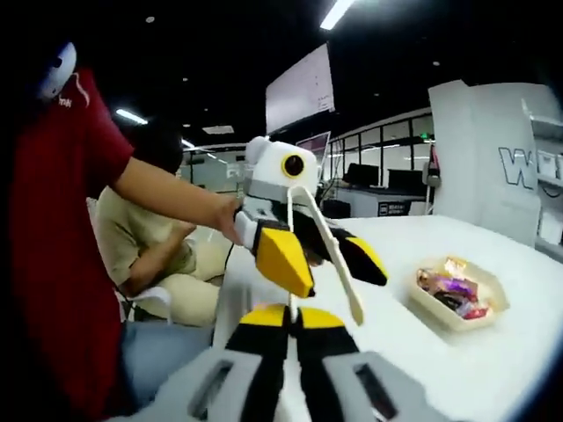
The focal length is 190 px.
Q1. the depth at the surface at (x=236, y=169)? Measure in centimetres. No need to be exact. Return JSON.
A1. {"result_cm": 487}

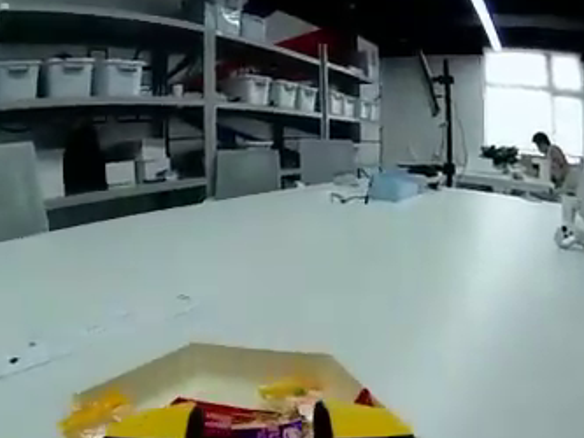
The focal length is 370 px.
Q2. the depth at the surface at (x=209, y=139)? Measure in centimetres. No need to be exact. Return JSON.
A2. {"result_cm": 245}

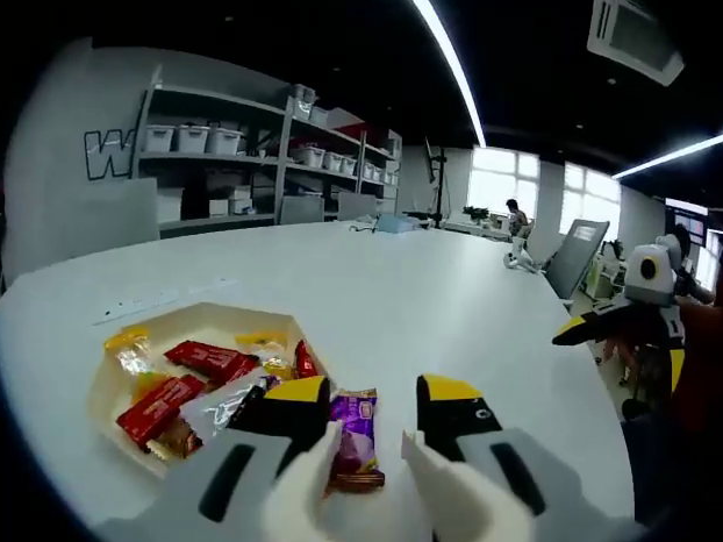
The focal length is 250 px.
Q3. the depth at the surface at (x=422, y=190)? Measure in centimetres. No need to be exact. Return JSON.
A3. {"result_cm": 523}

